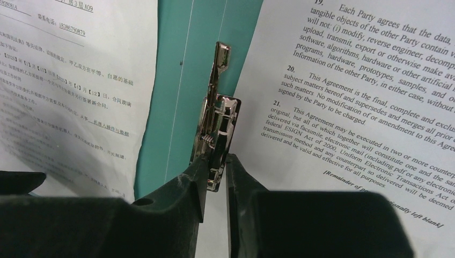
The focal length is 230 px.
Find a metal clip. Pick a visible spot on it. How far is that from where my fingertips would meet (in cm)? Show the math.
Where the fingertips would meet: at (215, 159), depth ≈ 14.9 cm
Metal clip: at (220, 105), depth ≈ 14.4 cm
Ahead = object depth − fingertip depth = 14.4 − 14.9 = -0.5 cm
Right of the fingertips ≈ 0.3 cm
Down from the fingertips ≈ -3.4 cm
Distance = √(ahead² + right² + down²) = √((-0.5)² + 0.3² + (-3.4)²) = 3.4 cm
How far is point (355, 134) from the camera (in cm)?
13.2
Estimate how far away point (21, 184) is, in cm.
22.8
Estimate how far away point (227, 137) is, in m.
0.143
